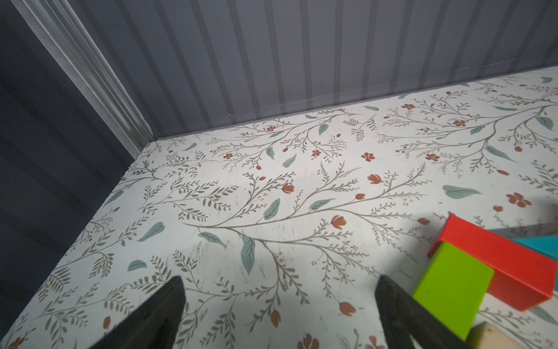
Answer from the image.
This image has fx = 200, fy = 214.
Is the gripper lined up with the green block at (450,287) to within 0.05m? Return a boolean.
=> false
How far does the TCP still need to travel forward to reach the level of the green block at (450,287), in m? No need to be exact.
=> 0.02m
